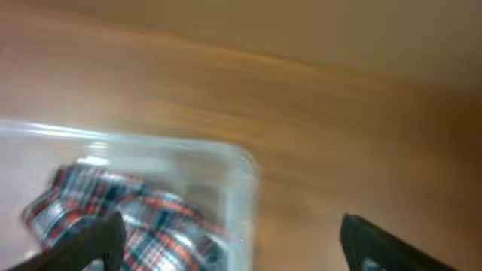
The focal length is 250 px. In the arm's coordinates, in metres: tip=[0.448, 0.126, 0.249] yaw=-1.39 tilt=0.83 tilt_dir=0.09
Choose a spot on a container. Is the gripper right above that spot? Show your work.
Container: pixel (203, 169)
Going straight down, the gripper lands at: (221, 232)
Offset right in the picture ≈ -0.029 m
Offset up in the picture ≈ 0.087 m
Picture right, in the arm's axes = (cos(yaw), sin(yaw)) = (cos(-1.39), sin(-1.39)) = (0.180, -0.984)
Picture up, in the arm's axes = (-sin(yaw), cos(yaw)) = (0.984, 0.180)
Move = offset right · picture right + offset up · picture up = -0.029 · (0.180, -0.984) + 0.087 · (0.984, 0.180) = (0.080, 0.044) m
Goal = tip + move = (0.448, 0.126) + (0.080, 0.044) = (0.528, 0.170) m
Distance to move = √(0.080² + 0.044²) = 0.091 m
Lined up (within 0.02 m)? 0.091 ≥ 0.02, so no
